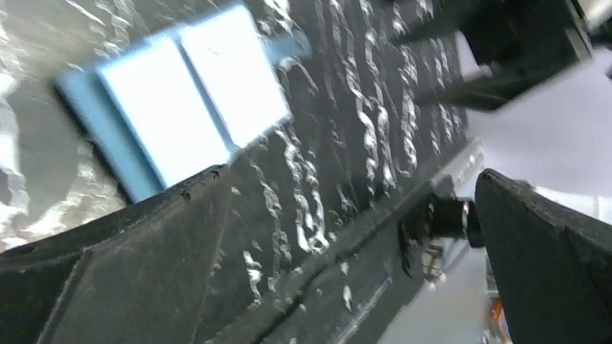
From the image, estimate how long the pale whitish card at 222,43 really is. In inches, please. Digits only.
3.7
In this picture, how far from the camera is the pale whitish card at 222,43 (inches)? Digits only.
11.8
